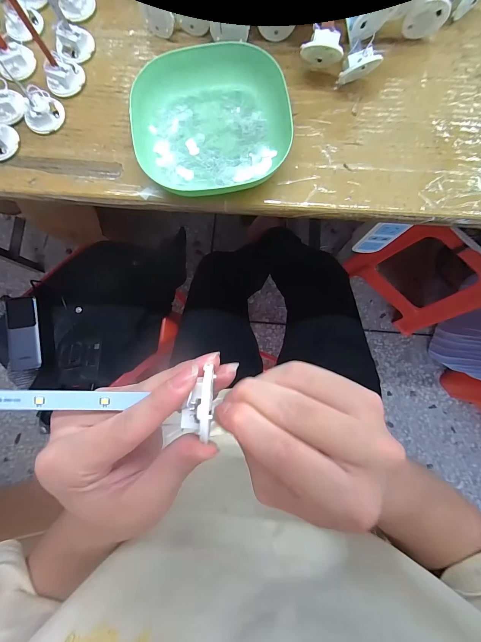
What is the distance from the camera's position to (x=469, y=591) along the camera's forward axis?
8.54 inches

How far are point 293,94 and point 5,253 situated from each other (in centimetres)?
107.0

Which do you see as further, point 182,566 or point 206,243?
point 206,243

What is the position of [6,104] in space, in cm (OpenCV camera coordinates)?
(-23.0, -21.3, 28.3)

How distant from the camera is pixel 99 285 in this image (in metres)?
0.569

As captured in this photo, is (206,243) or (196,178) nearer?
(196,178)

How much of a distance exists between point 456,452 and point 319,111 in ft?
3.806

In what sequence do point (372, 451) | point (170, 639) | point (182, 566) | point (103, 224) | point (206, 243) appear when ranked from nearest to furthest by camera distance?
point (372, 451) → point (170, 639) → point (182, 566) → point (103, 224) → point (206, 243)

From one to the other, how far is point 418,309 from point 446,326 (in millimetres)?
145

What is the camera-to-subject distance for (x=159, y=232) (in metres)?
1.044

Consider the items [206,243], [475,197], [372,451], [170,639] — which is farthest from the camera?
[206,243]

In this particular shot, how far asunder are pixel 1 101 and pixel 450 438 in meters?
1.340

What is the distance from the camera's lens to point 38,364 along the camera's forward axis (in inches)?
20.01

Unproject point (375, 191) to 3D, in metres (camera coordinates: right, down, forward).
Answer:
(0.130, -0.123, 0.275)

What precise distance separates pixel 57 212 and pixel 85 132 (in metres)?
0.869

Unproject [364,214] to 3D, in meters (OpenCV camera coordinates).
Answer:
(0.119, -0.102, 0.275)

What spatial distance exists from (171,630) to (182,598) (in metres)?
0.020

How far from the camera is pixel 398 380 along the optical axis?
1.015 metres

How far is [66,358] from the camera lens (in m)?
0.483

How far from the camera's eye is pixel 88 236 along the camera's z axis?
3.674 feet

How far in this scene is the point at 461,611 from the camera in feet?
0.629

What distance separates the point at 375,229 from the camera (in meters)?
0.435

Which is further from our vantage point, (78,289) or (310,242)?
(310,242)
